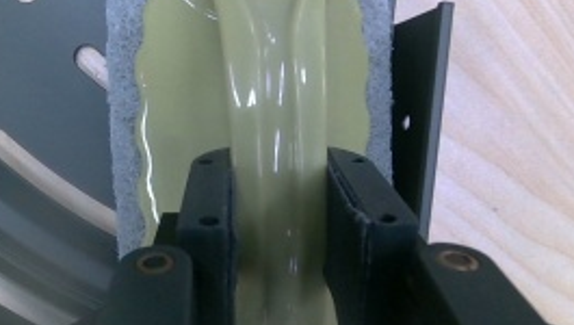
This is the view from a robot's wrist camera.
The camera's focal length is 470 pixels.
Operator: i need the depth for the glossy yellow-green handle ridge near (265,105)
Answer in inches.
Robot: 3.6 in.
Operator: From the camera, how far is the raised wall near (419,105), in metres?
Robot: Its depth is about 0.130 m.
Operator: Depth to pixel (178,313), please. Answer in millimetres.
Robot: It's 61 mm away.
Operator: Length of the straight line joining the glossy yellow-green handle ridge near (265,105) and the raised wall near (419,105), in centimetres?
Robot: I'd say 5.5 cm.
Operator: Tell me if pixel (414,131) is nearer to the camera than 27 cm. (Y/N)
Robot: Y
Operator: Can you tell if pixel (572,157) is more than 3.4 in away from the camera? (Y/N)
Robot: Y
